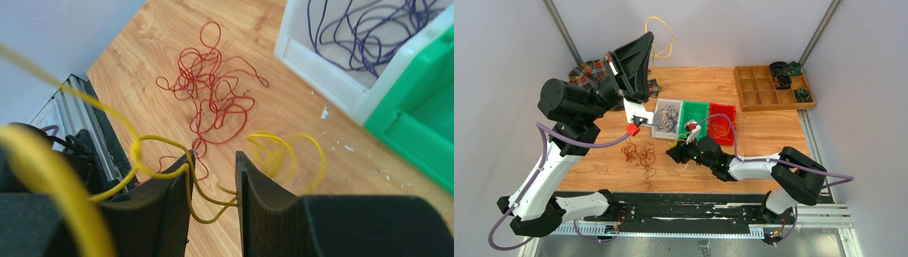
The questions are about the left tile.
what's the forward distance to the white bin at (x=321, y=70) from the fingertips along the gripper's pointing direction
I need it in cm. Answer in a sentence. The approach depth from the fingertips to the white bin at (x=321, y=70) is about 9.4 centimetres.
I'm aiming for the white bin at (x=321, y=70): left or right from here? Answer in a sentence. In the photo, the white bin at (x=321, y=70) is found to the right of the gripper.
